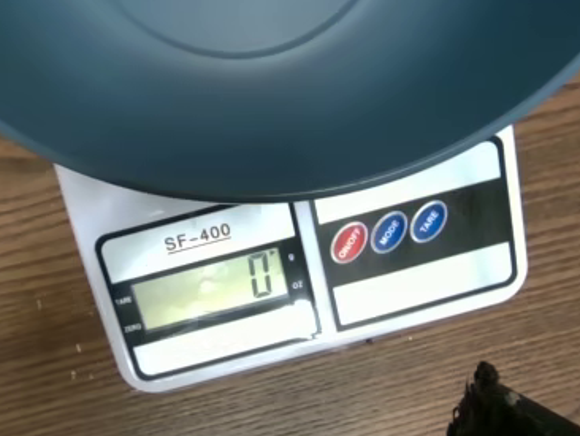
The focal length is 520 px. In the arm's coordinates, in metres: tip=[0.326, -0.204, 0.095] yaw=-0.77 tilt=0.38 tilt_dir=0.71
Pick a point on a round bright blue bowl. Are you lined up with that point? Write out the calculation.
Round bright blue bowl: at (240, 32)
Spot straight below the gripper: (213, 301)
Offset right in the image ≈ 0.007 m
Offset up in the image ≈ 0.086 m
Image right, in the arm's axes = (cos(yaw), sin(yaw)) = (cos(-0.77), sin(-0.77)) = (0.718, -0.696)
Image up, in the arm's axes = (-sin(yaw), cos(yaw)) = (0.696, 0.718)
Move = offset right × image right + offset up × image up = 0.007 × (0.718, -0.696) + 0.086 × (0.696, 0.718) = (0.065, 0.057) m
Target = tip + move = (0.326, -0.204) + (0.065, 0.057) = (0.391, -0.147) m
Length of the move = √(0.065² + 0.057²) = 0.086 m
Lined up (within 0.02 m)? 0.086 ≥ 0.02, so no
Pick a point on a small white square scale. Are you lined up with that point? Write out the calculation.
Small white square scale: at (414, 276)
Spot straight below the gripper: (213, 301)
Offset right in the image ≈ 0.072 m
Offset up in the image ≈ 0.008 m
Image right, in the arm's axes = (cos(yaw), sin(yaw)) = (cos(-0.77), sin(-0.77)) = (0.718, -0.696)
Image up, in the arm's axes = (-sin(yaw), cos(yaw)) = (0.696, 0.718)
Move = offset right × image right + offset up × image up = 0.072 × (0.718, -0.696) + 0.008 × (0.696, 0.718) = (0.057, -0.044) m
Target = tip + move = (0.326, -0.204) + (0.057, -0.044) = (0.383, -0.248) m
Length of the move = √(0.057² + (-0.044)²) = 0.072 m
Lined up (within 0.02 m)? 0.072 ≥ 0.02, so no
